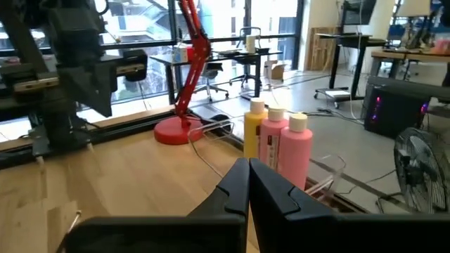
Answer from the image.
Operator: What is the projected distance from the fingertips to the yellow-orange bottle at (254, 117) along the approach direction?
Robot: Approximately 0.308 meters.
Operator: L/R offset to the white cap at (297, 118) from the tips?
Robot: 0.093 meters right, more or less.
Operator: Is the robot's tool lined up with the yellow-orange bottle at (254, 117), allowing 0.04 meters of error?
Robot: no
